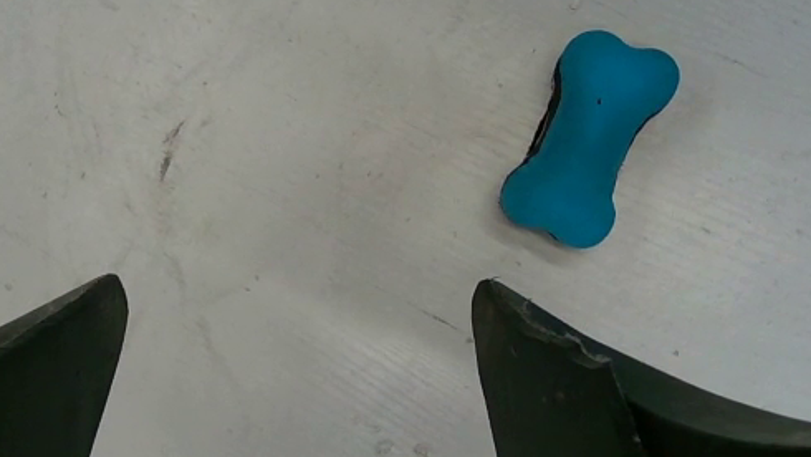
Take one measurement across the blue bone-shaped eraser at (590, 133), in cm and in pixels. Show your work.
Physical size ≈ 6.9 cm
Edges: (546, 234), (629, 46)
Size in pixels = √((629 − 546)² + (234 − 46)²) = 206 px
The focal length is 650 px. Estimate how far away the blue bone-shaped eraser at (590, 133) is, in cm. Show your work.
Distance = focal length × physical size ÷ size in pixels = 650 × 6.9 ÷ 206 = 21.8 cm
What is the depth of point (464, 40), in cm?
25.3
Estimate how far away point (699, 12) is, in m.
0.231
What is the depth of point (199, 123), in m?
0.282
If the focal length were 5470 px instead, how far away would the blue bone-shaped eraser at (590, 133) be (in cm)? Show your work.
Distance = focal length × physical size ÷ size in pixels = 5470 × 6.9 ÷ 206 = 183.2 cm
